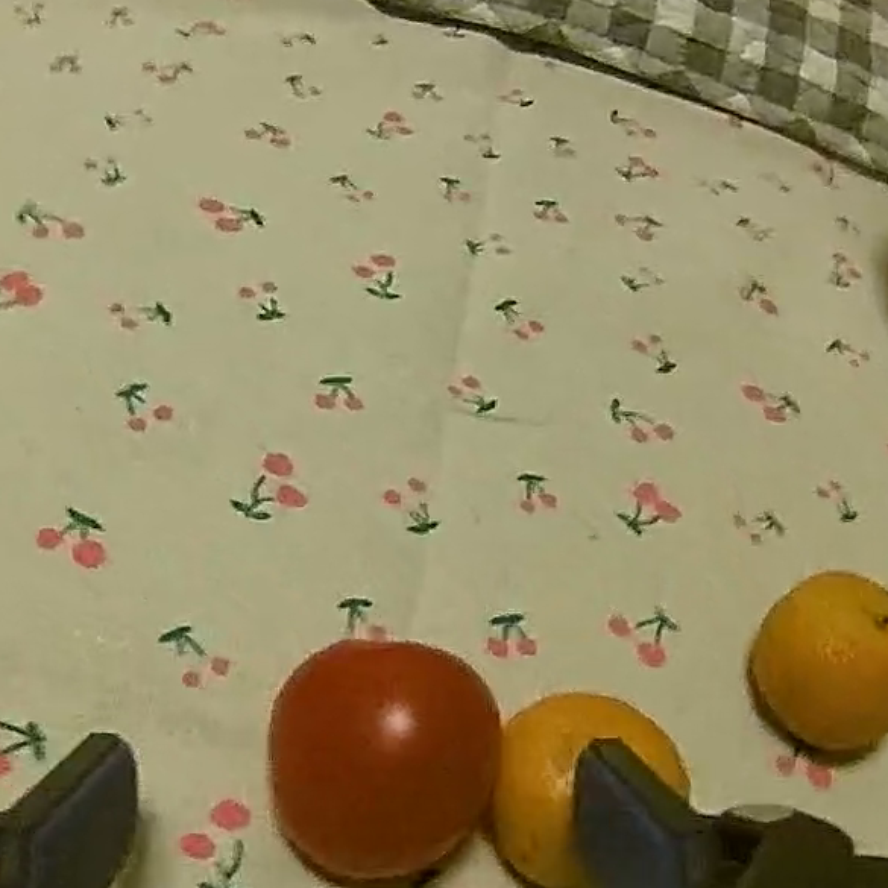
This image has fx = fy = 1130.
How much is the distance from the red tomato located at x=378, y=736 to the blemished orange located at x=834, y=662?
=> That's roughly 10 centimetres.
Edge to edge, how wide is the red tomato located at x=378, y=736?
=> My estimate is 3 centimetres.
How much distance separates the camera from the red tomato located at x=378, y=736?
=> Somewhere near 16 centimetres.
